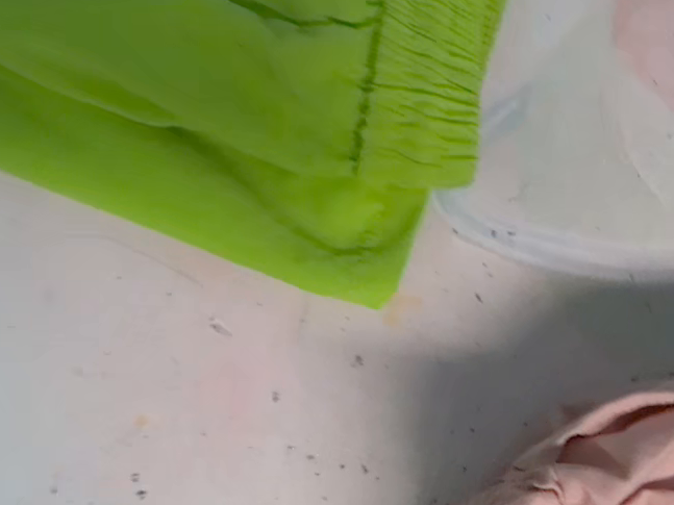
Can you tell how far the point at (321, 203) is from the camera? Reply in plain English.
Roughly 0.298 meters.
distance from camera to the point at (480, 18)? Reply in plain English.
Maybe 0.305 meters.
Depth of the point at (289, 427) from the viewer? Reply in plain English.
Around 0.290 meters.
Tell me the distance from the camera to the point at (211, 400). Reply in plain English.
That's 0.289 meters.
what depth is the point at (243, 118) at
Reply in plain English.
Around 0.276 meters.
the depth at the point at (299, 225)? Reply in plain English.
0.297 meters from the camera.
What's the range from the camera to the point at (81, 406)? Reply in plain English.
The point at (81, 406) sits about 0.282 meters away.
